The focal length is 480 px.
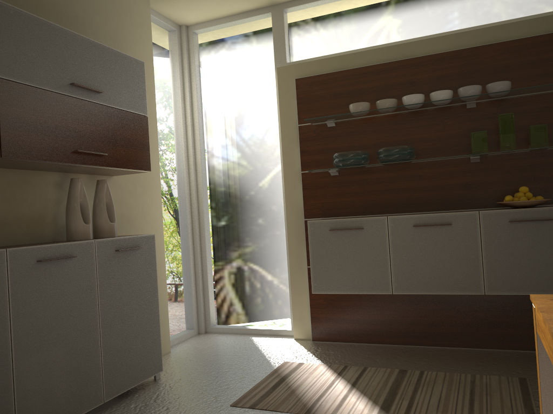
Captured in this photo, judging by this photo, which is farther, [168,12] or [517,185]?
[168,12]

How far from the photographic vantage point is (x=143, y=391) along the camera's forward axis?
312 centimetres

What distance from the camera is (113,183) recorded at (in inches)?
138

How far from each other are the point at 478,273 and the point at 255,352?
5.95 feet

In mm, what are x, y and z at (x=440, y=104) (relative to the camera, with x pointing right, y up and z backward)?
(1206, 757, -3524)

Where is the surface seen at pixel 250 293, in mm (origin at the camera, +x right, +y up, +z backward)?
(-239, -809, -4468)

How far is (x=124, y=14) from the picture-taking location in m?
3.75

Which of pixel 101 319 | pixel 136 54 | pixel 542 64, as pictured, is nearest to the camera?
pixel 101 319

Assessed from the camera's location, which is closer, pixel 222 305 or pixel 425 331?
pixel 425 331

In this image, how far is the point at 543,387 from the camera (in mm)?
1469

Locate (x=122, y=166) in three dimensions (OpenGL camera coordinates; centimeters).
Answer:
(-100, 26, -311)

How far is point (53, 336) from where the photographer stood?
2.53 m

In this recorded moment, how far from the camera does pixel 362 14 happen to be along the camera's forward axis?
13.3ft

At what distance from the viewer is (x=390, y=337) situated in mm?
3818

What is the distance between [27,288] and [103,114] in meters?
1.16

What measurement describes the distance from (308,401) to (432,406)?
2.24 feet

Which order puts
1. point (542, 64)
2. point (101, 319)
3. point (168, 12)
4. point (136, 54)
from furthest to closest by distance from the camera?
point (168, 12) > point (136, 54) > point (542, 64) > point (101, 319)

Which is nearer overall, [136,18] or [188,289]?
[136,18]

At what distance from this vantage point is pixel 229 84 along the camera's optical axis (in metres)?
4.53

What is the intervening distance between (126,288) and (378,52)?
8.67 feet

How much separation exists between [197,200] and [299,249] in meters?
1.17

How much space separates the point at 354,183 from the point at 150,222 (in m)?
1.69

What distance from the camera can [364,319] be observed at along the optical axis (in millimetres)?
3899
